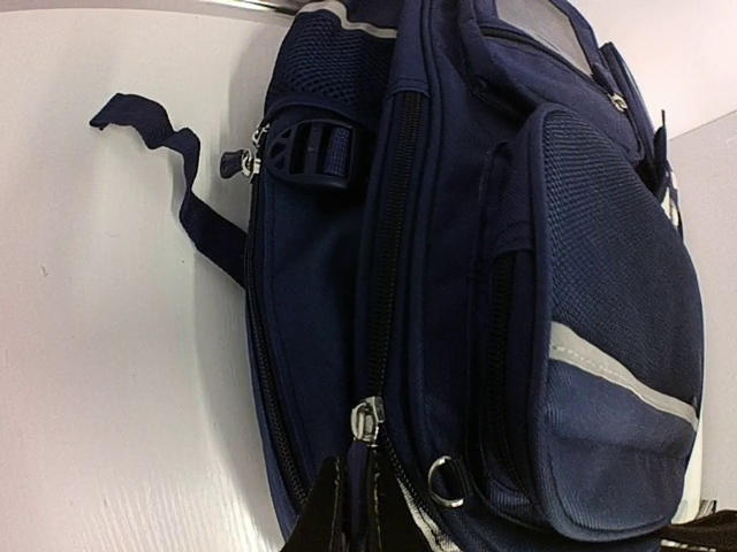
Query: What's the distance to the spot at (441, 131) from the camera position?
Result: Approximately 11.9 centimeters.
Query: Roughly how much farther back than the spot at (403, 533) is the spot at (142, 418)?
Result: Approximately 9.2 centimeters.
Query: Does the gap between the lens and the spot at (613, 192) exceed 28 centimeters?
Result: No.
